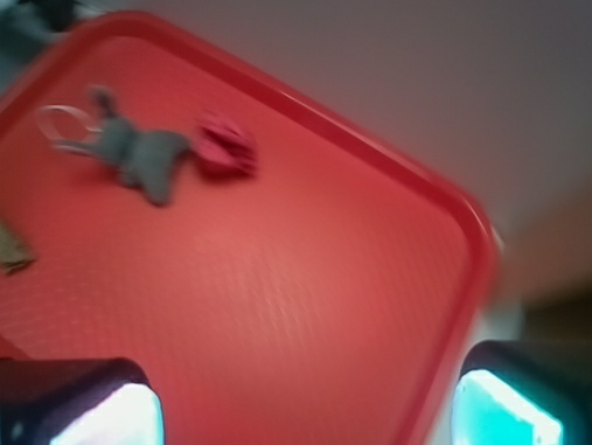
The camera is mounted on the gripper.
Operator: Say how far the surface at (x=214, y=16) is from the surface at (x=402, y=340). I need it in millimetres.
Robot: I'd say 318 mm.
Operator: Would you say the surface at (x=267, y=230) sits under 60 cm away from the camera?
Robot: yes
